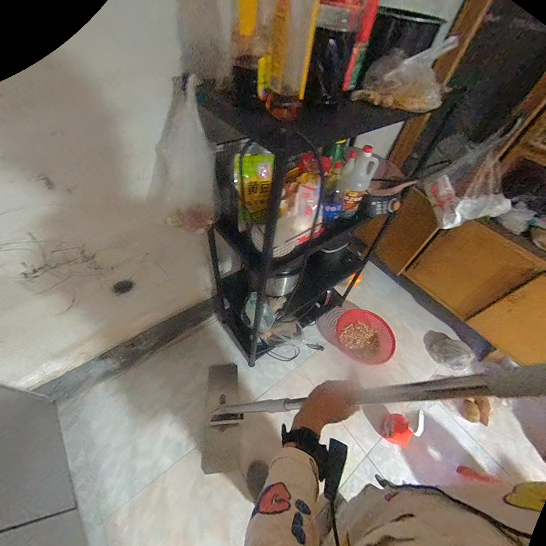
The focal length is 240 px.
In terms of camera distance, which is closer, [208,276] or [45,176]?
[45,176]

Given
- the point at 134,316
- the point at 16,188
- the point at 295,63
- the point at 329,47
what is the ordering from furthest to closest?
the point at 134,316, the point at 16,188, the point at 329,47, the point at 295,63

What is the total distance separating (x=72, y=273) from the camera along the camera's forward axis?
0.678 meters

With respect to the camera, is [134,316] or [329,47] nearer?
[329,47]

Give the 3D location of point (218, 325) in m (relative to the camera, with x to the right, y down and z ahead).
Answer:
(-0.313, 0.302, 1.358)

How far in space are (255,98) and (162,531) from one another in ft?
4.579

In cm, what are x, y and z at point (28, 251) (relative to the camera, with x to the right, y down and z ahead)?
(-60.1, -5.2, 57.7)

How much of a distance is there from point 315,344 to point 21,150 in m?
1.338

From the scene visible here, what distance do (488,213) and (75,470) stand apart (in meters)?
2.044

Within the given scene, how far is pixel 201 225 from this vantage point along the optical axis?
0.648m

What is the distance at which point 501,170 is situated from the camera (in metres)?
0.935

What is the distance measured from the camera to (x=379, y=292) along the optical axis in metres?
1.674

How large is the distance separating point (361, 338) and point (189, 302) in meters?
1.010

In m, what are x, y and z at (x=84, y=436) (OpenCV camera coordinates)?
(-0.820, 0.713, 1.024)

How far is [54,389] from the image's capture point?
985mm

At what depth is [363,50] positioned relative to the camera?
488mm

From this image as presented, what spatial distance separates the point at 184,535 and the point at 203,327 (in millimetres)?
797

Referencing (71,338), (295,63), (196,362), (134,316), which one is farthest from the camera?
(196,362)

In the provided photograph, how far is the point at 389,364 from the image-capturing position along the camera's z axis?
1.348m

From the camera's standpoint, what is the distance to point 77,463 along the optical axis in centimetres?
96.0

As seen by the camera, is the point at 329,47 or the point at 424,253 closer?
the point at 329,47

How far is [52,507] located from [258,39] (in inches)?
58.24

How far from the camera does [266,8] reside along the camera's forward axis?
0.336 metres
